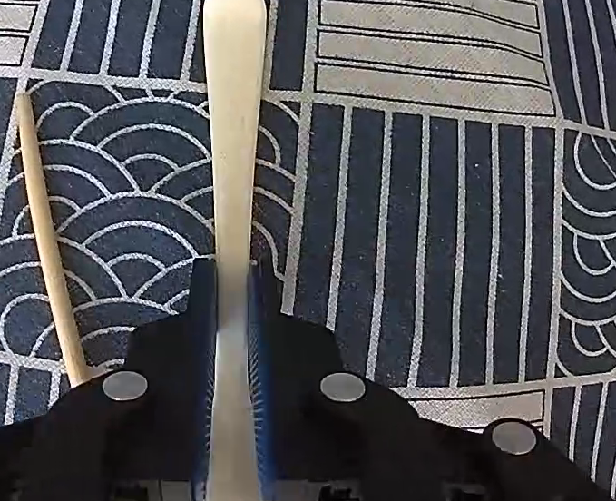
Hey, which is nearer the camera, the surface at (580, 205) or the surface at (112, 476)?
The surface at (112, 476).

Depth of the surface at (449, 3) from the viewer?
Around 14.7 centimetres.

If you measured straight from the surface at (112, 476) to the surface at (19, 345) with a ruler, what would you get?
Around 6.5 centimetres.

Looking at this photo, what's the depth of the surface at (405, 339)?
Around 13.6 centimetres.

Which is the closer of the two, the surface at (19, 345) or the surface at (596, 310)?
The surface at (19, 345).

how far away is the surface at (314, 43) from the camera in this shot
Around 13.9 centimetres.

